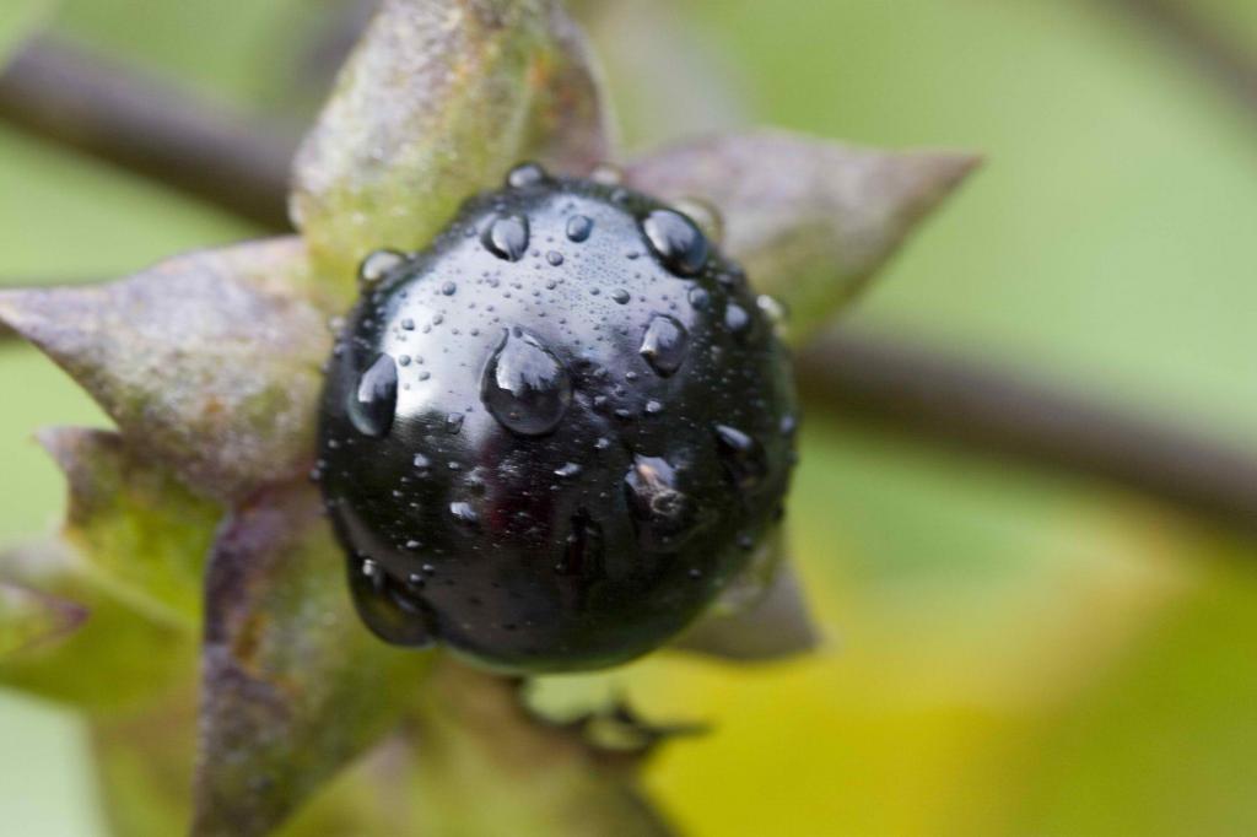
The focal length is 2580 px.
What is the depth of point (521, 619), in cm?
7.3
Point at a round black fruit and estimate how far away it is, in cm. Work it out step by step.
Position in the image: (554, 428)
Endpoints: (429, 643), (670, 210)
Size in the image = √((670 - 429)² + (643 - 210)²) = 496 px
Actual size ≈ 1.4 cm
Depth = focal length × actual size / size in the image = 2580 × 1.4 / 496 = 7.3 cm
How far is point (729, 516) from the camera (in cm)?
7.4
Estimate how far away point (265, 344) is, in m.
0.077
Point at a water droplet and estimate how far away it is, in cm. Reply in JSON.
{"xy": [526, 384], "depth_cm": 7.0}
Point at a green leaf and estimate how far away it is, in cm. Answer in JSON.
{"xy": [804, 209], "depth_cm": 8.4}
